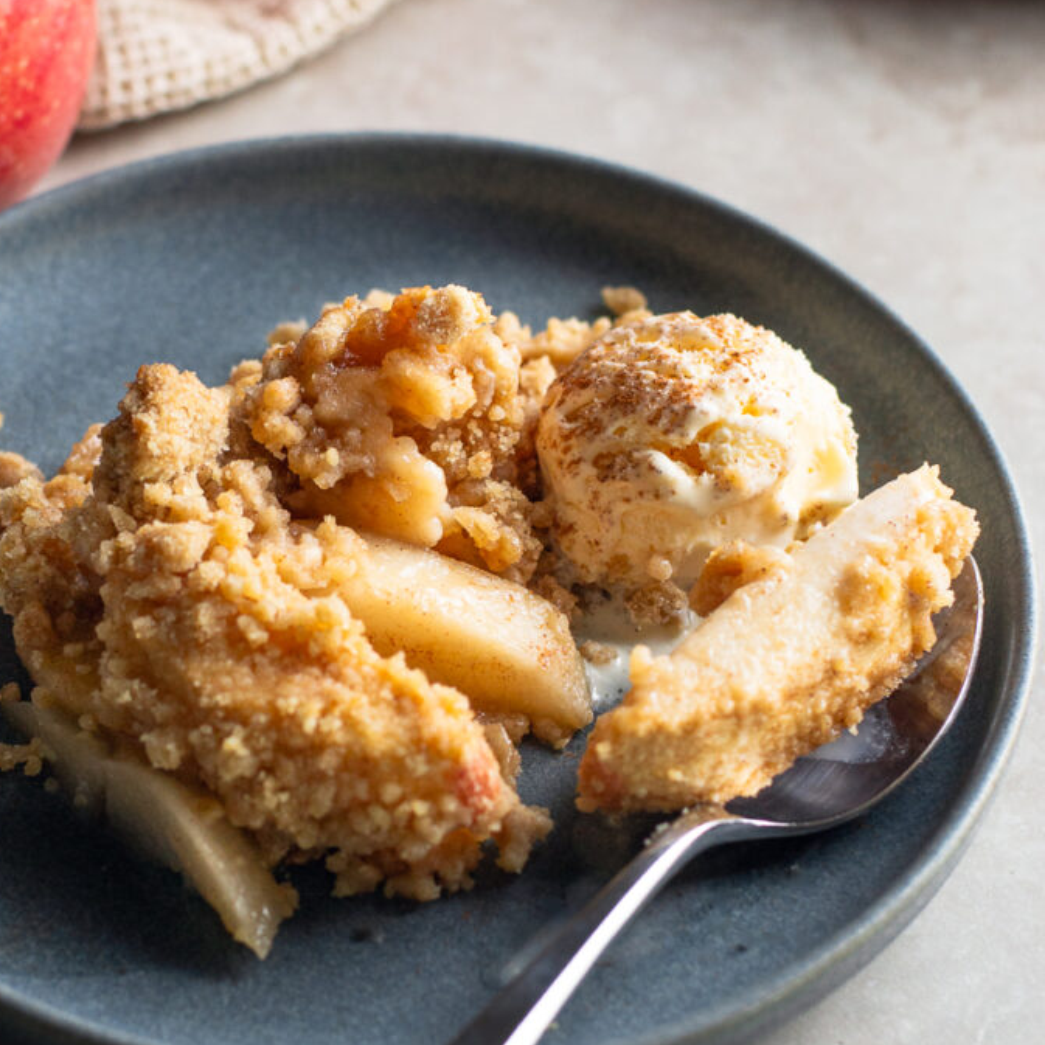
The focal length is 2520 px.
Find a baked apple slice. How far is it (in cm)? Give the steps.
Position in the image: (166, 823)
Opposite edges: (2, 702), (281, 920)
Size in the image = sqrt((281 - 2)^2 + (920 - 702)^2) = 354 px
Actual size: about 5.6 cm
Depth = focal length * actual size / size in the image = 2520 * 5.6 / 354 = 39.9 cm
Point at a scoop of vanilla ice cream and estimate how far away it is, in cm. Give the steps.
Position in the image: (688, 447)
Opposite edges: (545, 475), (850, 413)
Size in the image = sqrt((850 - 545)^2 + (475 - 413)^2) = 311 px
Actual size: about 5.3 cm
Depth = focal length * actual size / size in the image = 2520 * 5.3 / 311 = 42.9 cm
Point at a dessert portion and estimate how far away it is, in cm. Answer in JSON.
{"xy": [444, 589], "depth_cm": 41.5}
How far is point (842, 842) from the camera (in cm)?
40.6
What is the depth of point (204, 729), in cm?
39.3
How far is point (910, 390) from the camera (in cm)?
47.4
